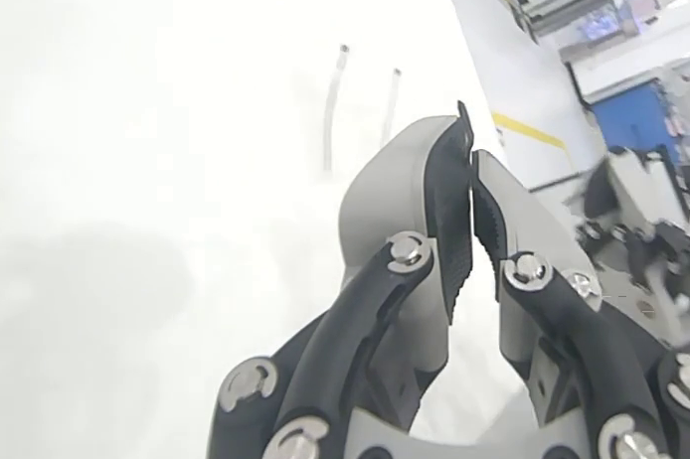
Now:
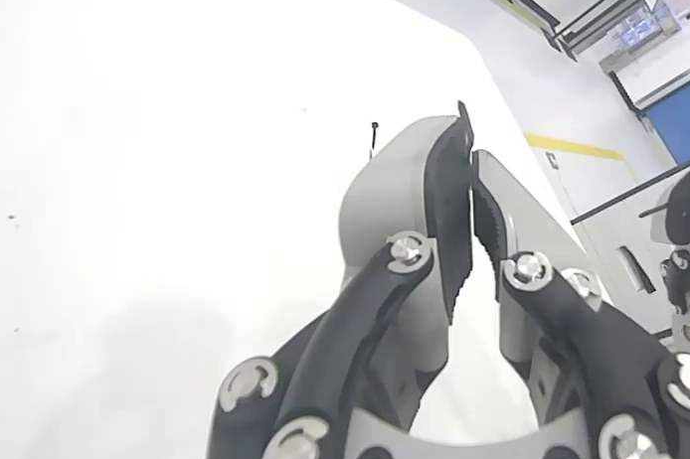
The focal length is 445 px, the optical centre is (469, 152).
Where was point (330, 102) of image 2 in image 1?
[299, 18]
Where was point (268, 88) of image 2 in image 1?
out of view
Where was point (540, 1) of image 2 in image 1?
out of view
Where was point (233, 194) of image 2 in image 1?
[180, 91]
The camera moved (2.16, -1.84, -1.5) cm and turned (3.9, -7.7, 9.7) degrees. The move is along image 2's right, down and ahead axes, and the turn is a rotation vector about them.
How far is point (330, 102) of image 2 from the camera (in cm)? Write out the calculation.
In image 1: (299, 18)
Lens distortion: small
Corrected for the turn = (299, 18) rotated by (-3.9, 7.7, -9.7) degrees = (350, 79)
Shift in y = 79 - 102 = -23 px
Pixels from centre = 79 - 152 = -73 px
Depth = (focal length * move down - pixels from centre * move ahead) / shift = (445 * (-1.84) - (-73) * (-1.5)) / (-23) = (-818.8 - 109.5) / (-23) = -928.3 / (-23) = 40.4 cm
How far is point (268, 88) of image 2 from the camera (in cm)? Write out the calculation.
In image 1: out of view, so can't triangulate
Depth by eye ≈ 34.7 cm
